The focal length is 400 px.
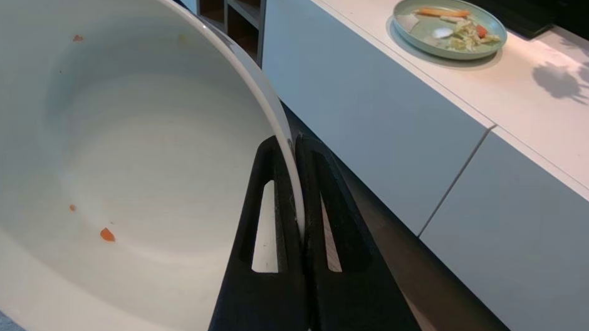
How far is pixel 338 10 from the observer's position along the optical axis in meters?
0.774

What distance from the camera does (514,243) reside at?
64.1 cm

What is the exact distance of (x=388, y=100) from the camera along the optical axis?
0.734m

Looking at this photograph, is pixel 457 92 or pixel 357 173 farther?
pixel 357 173

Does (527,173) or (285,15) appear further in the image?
(285,15)

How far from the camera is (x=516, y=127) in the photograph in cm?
60.8

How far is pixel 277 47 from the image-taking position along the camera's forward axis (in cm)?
95.8

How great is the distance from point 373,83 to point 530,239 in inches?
13.73

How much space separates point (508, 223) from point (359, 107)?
327 mm

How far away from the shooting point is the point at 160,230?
7.54 inches

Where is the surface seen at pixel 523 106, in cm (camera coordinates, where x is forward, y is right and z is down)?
(64.2, 34.5, -9.0)

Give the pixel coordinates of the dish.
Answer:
[65,147]

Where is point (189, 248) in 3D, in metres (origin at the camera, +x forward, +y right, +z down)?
(0.192, -0.051, 0.040)

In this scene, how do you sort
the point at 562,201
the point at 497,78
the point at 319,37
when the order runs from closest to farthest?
the point at 562,201, the point at 497,78, the point at 319,37

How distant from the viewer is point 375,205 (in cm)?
98.8

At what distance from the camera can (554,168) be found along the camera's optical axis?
56.2 centimetres

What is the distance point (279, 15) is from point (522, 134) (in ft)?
1.795

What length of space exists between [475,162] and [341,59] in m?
0.312
